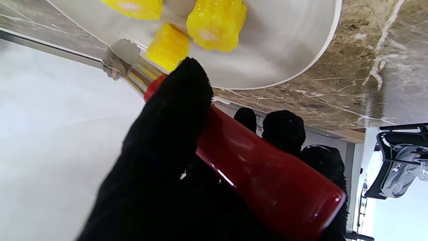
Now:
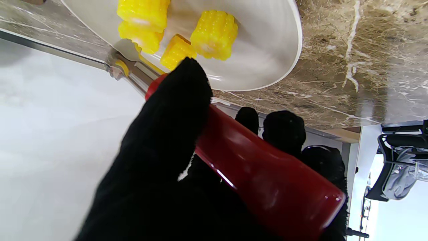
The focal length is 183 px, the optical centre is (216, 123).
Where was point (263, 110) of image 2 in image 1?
[266, 110]
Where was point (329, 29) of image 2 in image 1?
[364, 12]
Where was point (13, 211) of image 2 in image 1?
out of view
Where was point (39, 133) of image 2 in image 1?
[19, 136]
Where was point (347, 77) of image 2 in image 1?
[371, 73]
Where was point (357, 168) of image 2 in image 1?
[361, 169]
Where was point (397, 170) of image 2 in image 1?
[396, 169]
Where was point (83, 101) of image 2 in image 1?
[69, 100]
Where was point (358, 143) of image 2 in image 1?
[363, 143]
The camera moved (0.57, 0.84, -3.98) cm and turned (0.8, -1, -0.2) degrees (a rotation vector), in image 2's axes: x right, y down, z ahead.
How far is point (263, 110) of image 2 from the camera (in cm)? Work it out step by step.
Same point in image 1: (266, 110)
Lens distortion: small
Without the rotation = (266, 110) rotated by (-0.8, 1, 0.2) degrees = (269, 113)
Shift in x = 269 - 263 = 6 px, too small to triangulate
Estimated depth ≈ 48.5 cm
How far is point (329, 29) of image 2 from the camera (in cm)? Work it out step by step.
Same point in image 1: (364, 12)
Lens distortion: small
Without the rotation = (364, 12) rotated by (-0.8, 1, 0.2) degrees = (368, 14)
Shift in x = 368 - 329 = 39 px
Pixels from centre = 368 - 216 = 152 px
Depth = (focal length × move right - pixels from centre × move ahead) / shift = (183 × 0.57 - 152 × (-3.98)) / 39 = (104.31 - (-604.96)) / 39 = 709.27 / 39 = 18.2 cm
